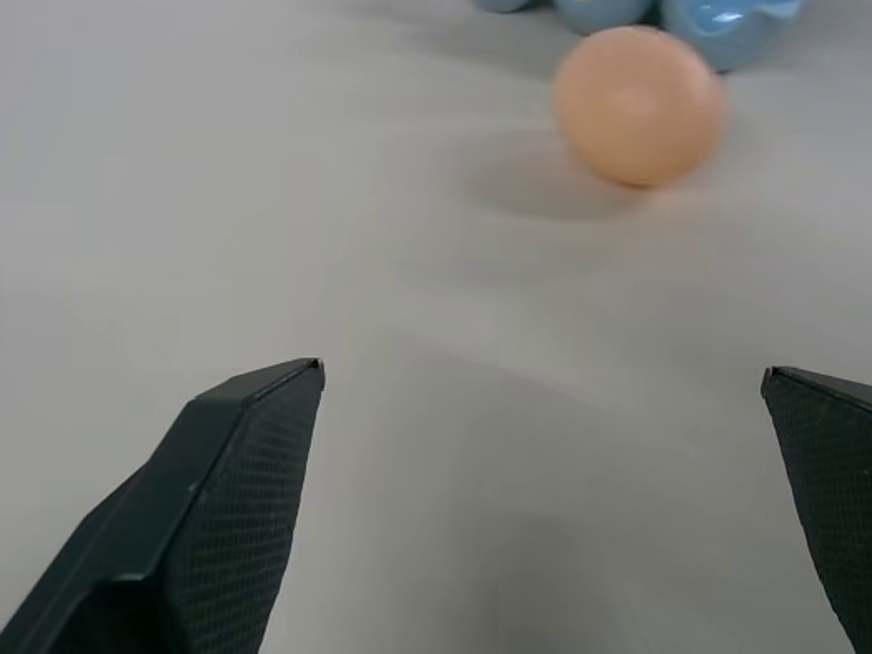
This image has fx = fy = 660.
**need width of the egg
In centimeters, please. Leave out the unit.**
4.7

